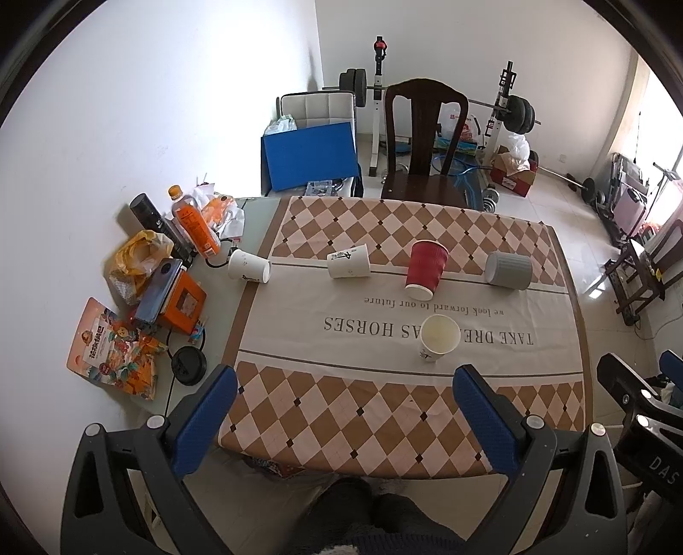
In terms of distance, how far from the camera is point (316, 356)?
1.707 ft

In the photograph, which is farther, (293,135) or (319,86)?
(319,86)

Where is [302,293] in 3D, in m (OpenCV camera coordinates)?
(-0.093, 0.008, 0.597)

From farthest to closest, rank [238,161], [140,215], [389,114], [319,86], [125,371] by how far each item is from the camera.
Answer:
[319,86], [389,114], [238,161], [140,215], [125,371]

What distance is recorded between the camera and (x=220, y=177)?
2.736ft

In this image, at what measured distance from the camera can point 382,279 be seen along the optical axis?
603 mm

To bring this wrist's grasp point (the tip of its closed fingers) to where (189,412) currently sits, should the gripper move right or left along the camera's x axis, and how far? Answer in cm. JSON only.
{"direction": "left", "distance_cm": 5.4}

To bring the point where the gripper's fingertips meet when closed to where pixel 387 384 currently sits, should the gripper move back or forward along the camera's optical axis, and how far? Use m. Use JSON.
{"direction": "forward", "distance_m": 0.351}

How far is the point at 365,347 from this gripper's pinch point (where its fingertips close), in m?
0.405

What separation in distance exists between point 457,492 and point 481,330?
2.900 ft

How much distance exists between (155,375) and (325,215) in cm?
62.4

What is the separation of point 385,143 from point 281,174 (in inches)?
58.46

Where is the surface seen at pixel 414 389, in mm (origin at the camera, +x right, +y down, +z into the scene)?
(140, 194, 473)

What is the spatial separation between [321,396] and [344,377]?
0.199ft

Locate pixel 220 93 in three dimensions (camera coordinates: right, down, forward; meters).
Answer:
(-0.444, -0.710, 0.671)

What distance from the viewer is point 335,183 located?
1239mm

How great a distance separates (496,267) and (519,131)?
5.957 feet

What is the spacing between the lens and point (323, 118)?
3.892ft

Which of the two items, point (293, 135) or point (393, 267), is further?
point (293, 135)

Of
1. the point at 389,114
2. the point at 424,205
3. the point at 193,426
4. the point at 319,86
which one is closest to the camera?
the point at 193,426

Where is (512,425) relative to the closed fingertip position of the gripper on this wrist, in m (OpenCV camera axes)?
(0.056, 0.010, -0.066)

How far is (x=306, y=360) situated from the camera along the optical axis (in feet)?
1.696

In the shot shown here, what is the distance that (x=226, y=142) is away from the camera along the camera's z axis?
80.7 centimetres

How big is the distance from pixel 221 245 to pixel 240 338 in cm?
30.6

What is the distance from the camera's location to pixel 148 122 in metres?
0.432

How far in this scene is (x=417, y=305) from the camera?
565 mm
